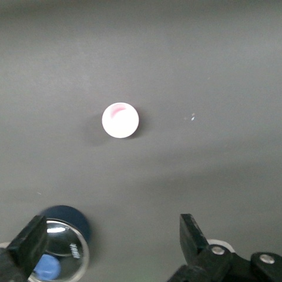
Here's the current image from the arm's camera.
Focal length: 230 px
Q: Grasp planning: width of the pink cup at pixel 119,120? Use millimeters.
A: 81 millimeters wide.
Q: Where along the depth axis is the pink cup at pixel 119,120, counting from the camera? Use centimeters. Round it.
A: Roughly 53 centimeters from the viewpoint.
